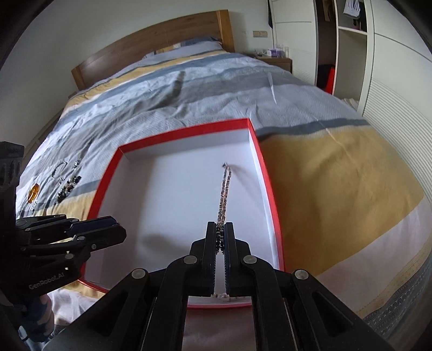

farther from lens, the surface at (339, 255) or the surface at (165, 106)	the surface at (165, 106)
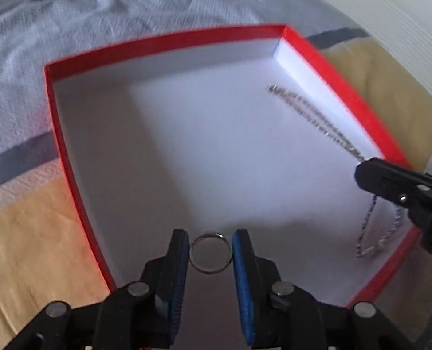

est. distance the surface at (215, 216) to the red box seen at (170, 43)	12.3 centimetres
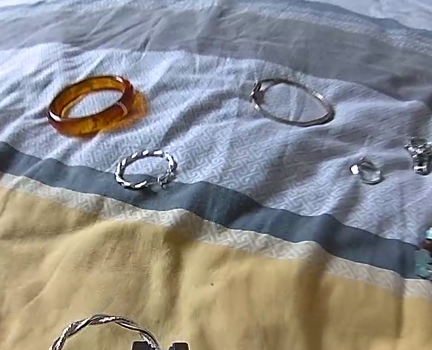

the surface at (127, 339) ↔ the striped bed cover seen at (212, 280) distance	5.1 centimetres
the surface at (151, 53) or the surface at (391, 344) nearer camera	the surface at (391, 344)
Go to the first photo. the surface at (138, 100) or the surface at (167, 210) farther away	the surface at (138, 100)
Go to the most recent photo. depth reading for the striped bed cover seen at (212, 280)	18.3 centimetres
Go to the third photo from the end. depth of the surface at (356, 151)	17.9 centimetres
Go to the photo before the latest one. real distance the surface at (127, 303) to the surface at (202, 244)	8.2 centimetres
